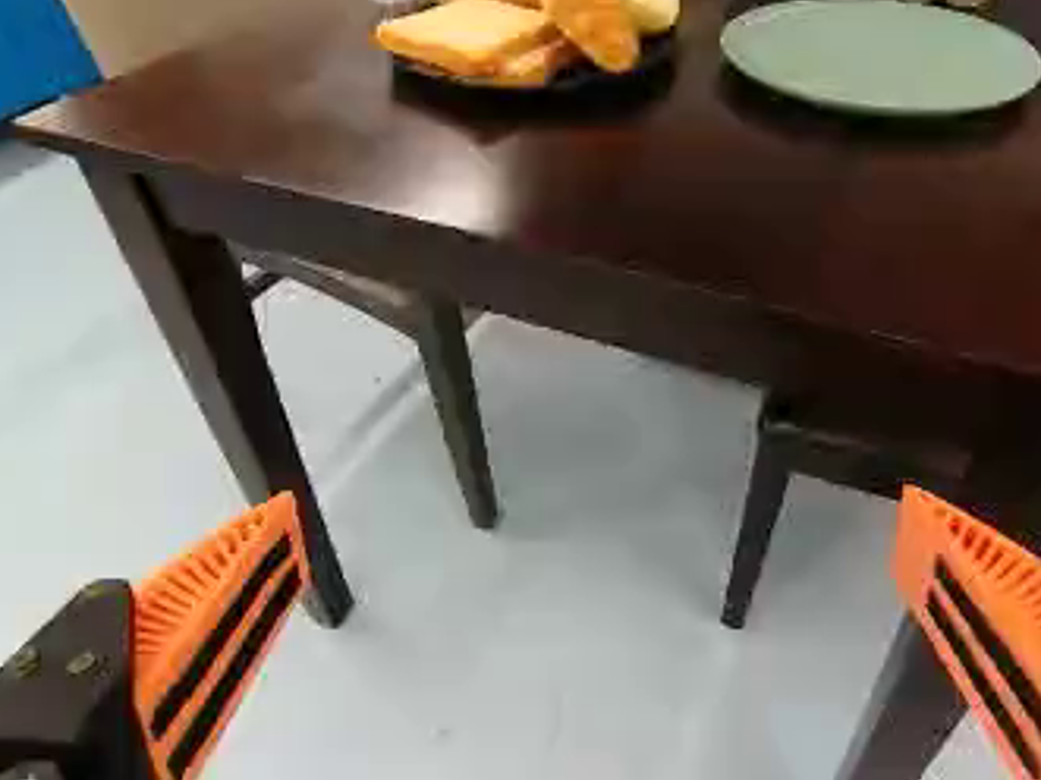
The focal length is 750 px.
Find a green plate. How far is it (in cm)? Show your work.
Location: (879, 58)
Edges: (728, 56), (1039, 56)
Size in pixels = 1039 - 728 = 311 px
True size ≈ 25.5 cm
Depth = focal length * true size / size in pixels = 750 * 25.5 / 311 = 61.5 cm
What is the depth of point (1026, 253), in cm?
41.7
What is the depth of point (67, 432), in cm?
125.3
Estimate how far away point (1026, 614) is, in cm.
12.9
